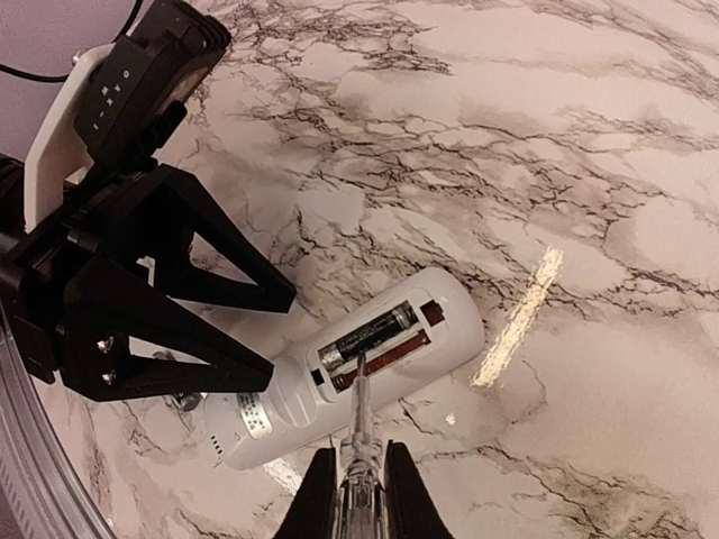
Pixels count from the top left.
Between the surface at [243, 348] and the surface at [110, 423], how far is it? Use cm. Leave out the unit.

16.4

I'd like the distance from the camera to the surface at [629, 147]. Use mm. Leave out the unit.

172

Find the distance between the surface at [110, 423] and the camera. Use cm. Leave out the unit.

21.2

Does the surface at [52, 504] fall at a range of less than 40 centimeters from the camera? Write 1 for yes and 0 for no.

1

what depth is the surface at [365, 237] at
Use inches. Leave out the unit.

8.0

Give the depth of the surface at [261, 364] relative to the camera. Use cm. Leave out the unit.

13.9

